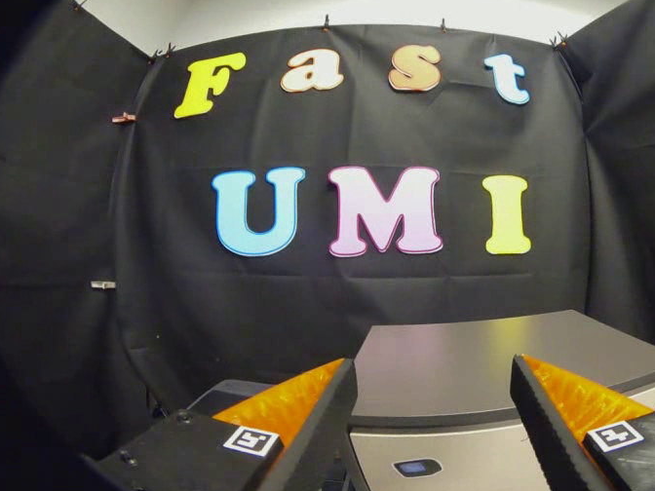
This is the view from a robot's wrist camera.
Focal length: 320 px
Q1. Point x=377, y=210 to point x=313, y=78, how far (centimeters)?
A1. 62.8 centimeters

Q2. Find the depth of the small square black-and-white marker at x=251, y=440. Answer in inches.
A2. 3.1 inches

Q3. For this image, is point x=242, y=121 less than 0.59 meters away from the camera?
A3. no

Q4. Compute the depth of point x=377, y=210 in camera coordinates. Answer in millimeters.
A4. 992 millimeters

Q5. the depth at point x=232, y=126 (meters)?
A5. 1.071 meters

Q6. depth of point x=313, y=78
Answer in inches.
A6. 41.1 inches

